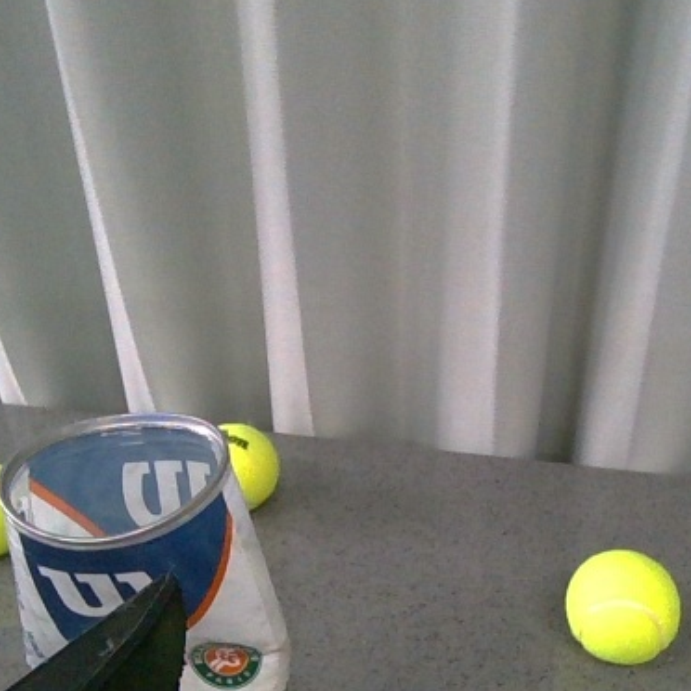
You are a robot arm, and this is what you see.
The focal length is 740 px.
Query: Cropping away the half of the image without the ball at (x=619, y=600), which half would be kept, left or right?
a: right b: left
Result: a
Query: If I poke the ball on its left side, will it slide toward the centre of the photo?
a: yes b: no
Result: b
